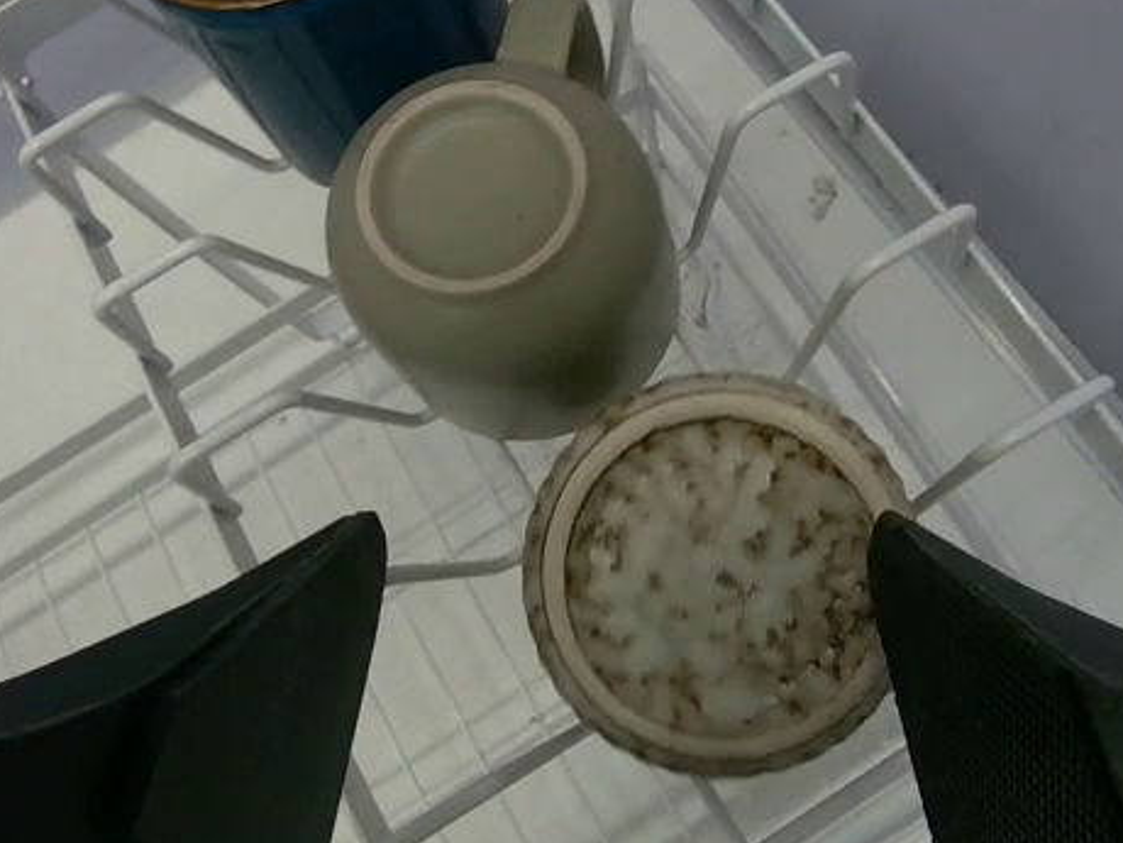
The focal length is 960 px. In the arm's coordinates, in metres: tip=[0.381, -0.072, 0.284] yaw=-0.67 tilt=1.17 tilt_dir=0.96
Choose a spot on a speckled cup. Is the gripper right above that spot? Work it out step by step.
Speckled cup: at (699, 614)
Going straight down, the gripper lands at: (620, 514)
Error right in the picture ~ 0.012 m
Error up in the picture ~ -0.016 m
Picture right, in the arm's axes = (cos(yaw), sin(yaw)) = (cos(-0.67), sin(-0.67)) = (0.784, -0.621)
Picture up, in the arm's axes = (-sin(yaw), cos(yaw)) = (0.621, 0.784)
Move = error right * picture right + error up * picture up = 0.012 * (0.784, -0.621) + (-0.016) * (0.621, 0.784) = (-0.001, -0.020) m
Target = tip + move = (0.381, -0.072) + (-0.001, -0.020) = (0.380, -0.092) m
Distance to move = sqrt((-0.001)**2 + (-0.020)**2) = 0.02002 m
Lined up (within 0.02 m)? 0.02002 >= 0.02, so no
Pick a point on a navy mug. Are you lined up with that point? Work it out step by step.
Navy mug: at (321, 18)
Going straight down, the gripper lands at: (620, 514)
Error right in the picture ~ -0.052 m
Error up in the picture ~ 0.086 m
Picture right, in the arm's axes = (cos(yaw), sin(yaw)) = (cos(-0.67), sin(-0.67)) = (0.784, -0.621)
Picture up, in the arm's axes = (-sin(yaw), cos(yaw)) = (0.621, 0.784)
Move = error right * picture right + error up * picture up = -0.052 * (0.784, -0.621) + 0.086 * (0.621, 0.784) = (0.013, 0.100) m
Target = tip + move = (0.381, -0.072) + (0.013, 0.100) = (0.394, 0.028) m
Distance to move = sqrt(0.013**2 + 0.100**2) = 0.101 m
Lined up (within 0.02 m)? 0.101 >= 0.02, so no
